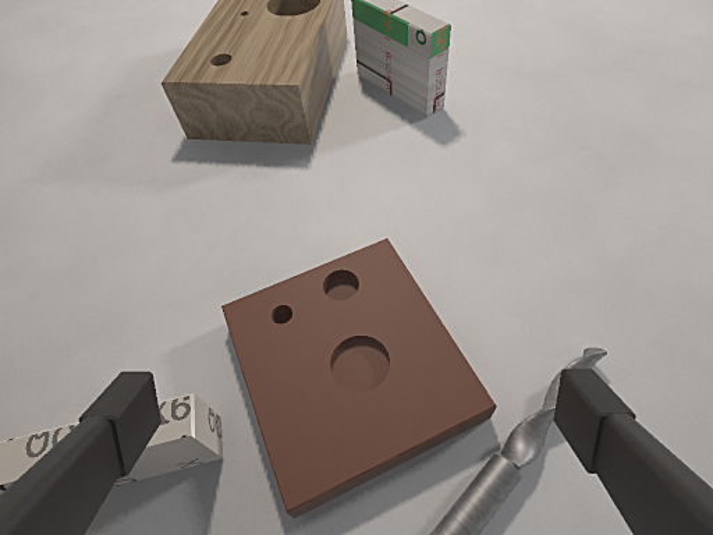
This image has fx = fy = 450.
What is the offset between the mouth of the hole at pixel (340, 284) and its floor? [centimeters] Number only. 0.5
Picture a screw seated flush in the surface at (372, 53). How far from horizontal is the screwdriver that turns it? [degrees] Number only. 0
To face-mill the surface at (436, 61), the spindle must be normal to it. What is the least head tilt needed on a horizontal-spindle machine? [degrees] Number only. 0
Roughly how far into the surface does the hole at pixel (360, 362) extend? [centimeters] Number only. 0.3
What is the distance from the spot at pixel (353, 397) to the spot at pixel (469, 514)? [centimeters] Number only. 4.5
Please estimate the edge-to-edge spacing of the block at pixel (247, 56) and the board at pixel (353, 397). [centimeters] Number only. 8.2
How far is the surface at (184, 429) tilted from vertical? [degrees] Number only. 87
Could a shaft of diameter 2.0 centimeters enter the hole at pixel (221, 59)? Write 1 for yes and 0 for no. 0
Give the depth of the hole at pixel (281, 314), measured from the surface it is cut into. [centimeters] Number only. 0.7
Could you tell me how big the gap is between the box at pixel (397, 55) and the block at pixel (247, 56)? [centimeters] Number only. 1.4
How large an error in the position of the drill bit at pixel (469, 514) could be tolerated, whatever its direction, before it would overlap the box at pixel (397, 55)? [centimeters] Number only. 14.0
